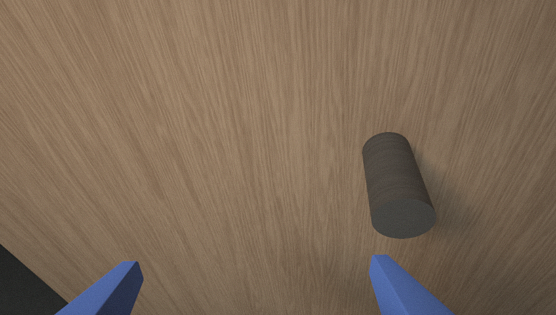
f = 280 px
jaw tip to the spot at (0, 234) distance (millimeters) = 433
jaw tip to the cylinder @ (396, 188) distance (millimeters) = 81
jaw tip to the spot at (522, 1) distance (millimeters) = 177
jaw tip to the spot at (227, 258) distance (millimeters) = 206
